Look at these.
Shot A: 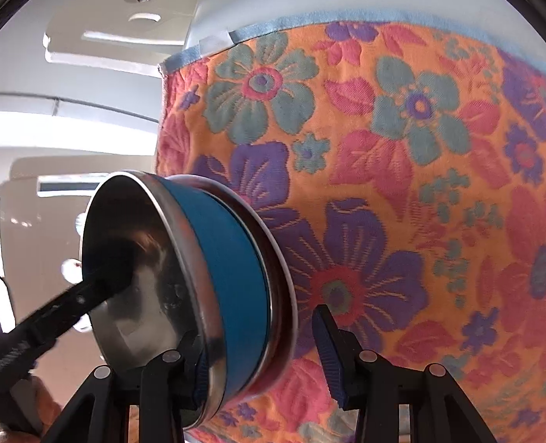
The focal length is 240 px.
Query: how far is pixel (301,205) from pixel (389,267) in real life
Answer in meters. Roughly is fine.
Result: 0.07 meters
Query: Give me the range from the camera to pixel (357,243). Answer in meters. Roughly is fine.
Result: 0.14 meters
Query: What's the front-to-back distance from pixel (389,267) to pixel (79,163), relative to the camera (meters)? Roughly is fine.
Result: 0.10 meters
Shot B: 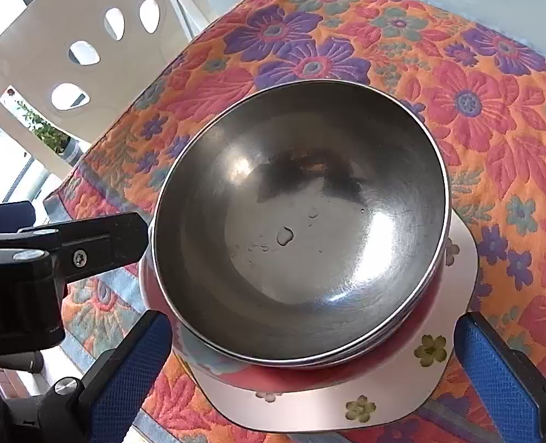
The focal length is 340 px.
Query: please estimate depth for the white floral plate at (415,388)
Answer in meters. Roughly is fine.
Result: 0.15 meters
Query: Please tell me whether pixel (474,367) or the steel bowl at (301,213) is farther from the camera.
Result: the steel bowl at (301,213)
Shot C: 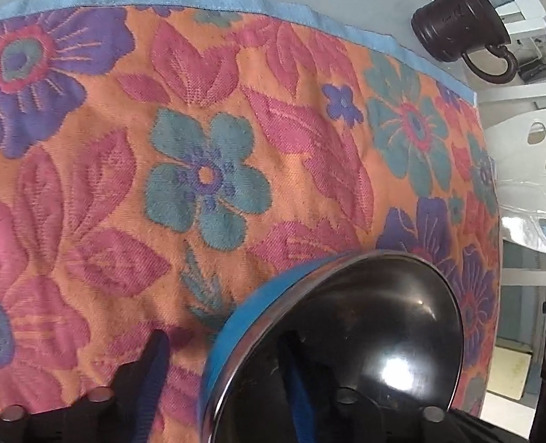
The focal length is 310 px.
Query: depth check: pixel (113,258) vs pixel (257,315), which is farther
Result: pixel (113,258)
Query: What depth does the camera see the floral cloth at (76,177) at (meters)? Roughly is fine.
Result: 0.11 meters
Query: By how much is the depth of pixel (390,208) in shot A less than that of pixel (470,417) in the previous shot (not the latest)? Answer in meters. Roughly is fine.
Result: 0.04 meters
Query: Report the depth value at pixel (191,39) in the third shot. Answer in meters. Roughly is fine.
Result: 0.13 meters
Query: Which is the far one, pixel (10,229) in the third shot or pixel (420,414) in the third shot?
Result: pixel (10,229) in the third shot
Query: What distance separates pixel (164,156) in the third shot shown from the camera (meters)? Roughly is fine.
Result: 0.12 meters
